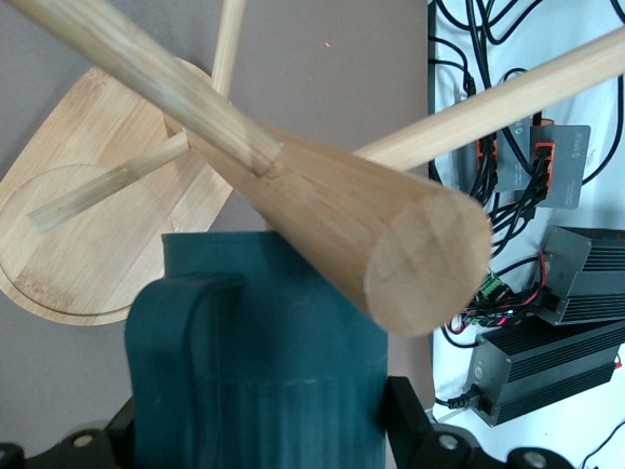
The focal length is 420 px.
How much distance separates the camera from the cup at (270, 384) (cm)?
11.0
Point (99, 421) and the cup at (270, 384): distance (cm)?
34.1
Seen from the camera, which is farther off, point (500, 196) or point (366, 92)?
point (500, 196)
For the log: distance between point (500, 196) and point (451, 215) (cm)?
44.0
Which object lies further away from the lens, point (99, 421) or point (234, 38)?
point (99, 421)
